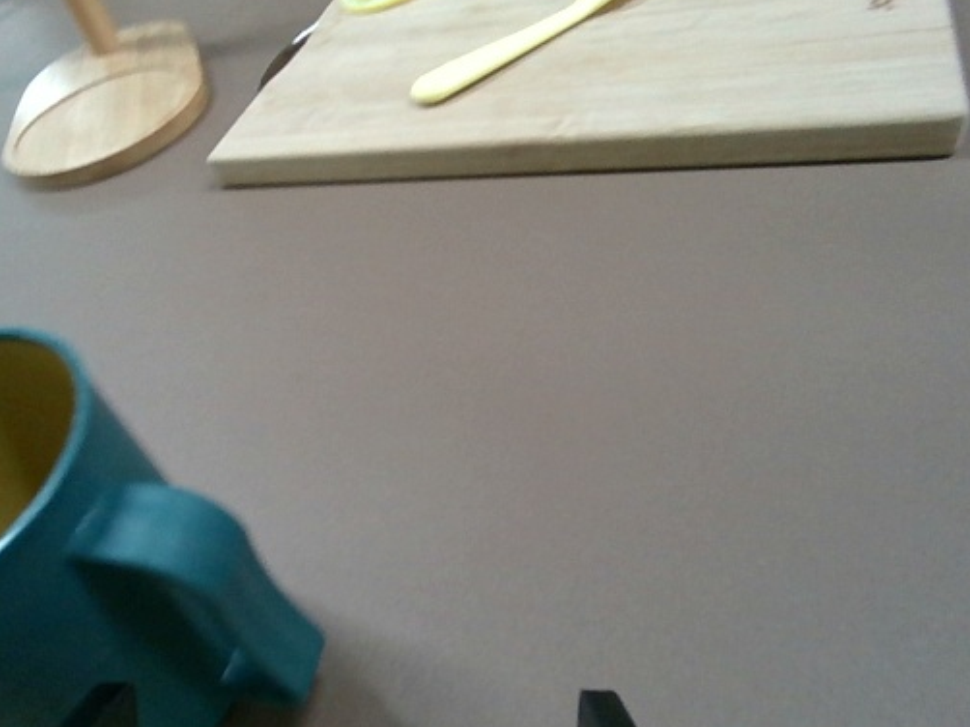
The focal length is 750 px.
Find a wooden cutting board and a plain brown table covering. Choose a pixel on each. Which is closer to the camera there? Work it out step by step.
Wooden cutting board: pixel (719, 70), depth ≈ 32.0 cm
Plain brown table covering: pixel (659, 437), depth ≈ 22.8 cm
Comparison: 22.8 < 32.0
Closer: plain brown table covering
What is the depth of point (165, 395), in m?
0.299
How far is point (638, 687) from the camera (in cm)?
18.2
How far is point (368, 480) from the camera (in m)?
0.245
